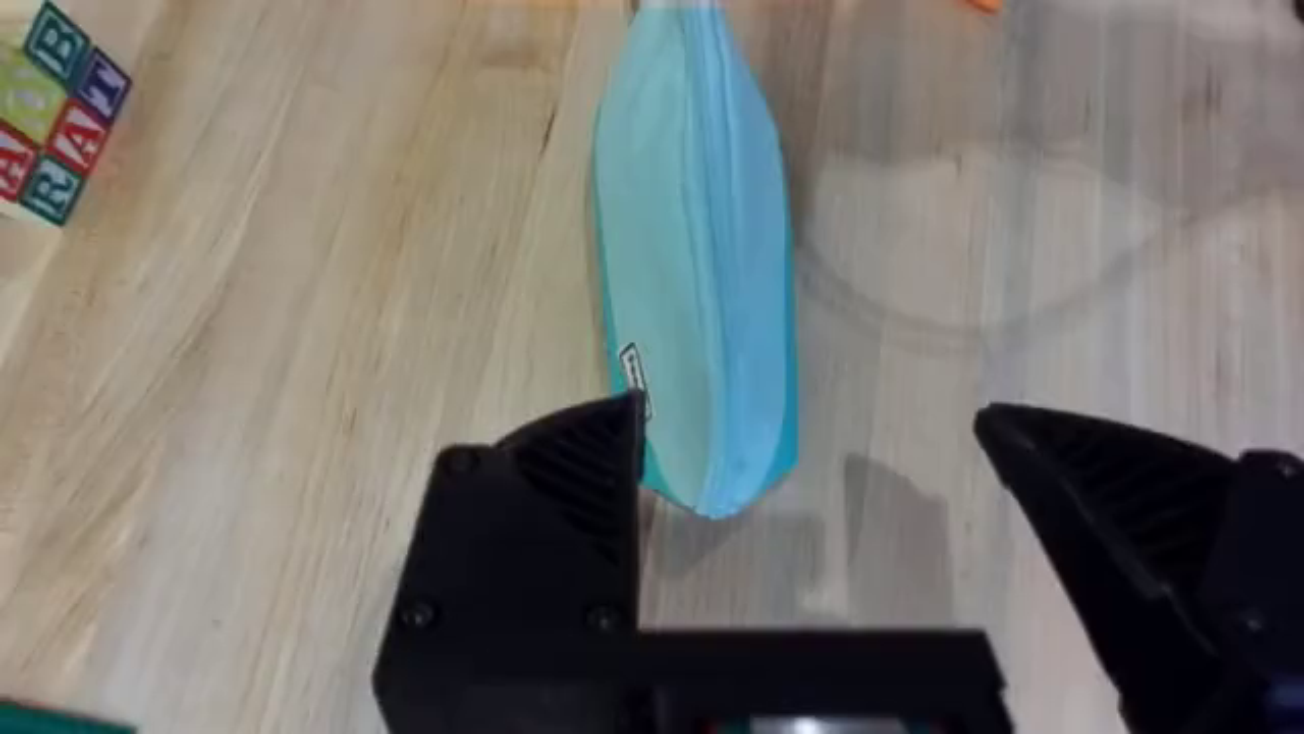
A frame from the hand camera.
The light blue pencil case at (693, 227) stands 9.3 cm high.
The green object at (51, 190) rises 2.2 cm from the tabletop.
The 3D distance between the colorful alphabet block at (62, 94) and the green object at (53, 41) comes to 2.3 cm.
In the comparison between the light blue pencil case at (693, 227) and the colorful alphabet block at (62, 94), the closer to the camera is the light blue pencil case.
